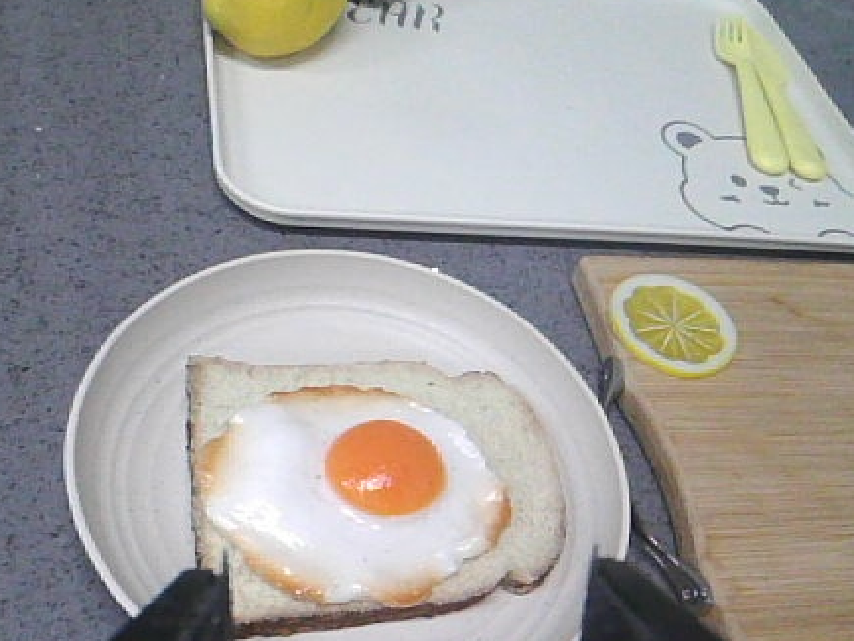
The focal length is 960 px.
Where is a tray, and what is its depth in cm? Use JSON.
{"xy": [521, 103], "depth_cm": 54.5}
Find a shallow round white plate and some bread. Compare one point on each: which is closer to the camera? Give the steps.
Shallow round white plate: at (296, 306), depth ≈ 39.9 cm
Bread: at (223, 385), depth ≈ 35.1 cm
Compare the depths: 35.1 < 39.9
Answer: bread
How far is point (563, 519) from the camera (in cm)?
35.2
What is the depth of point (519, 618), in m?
0.337
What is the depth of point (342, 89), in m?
0.515
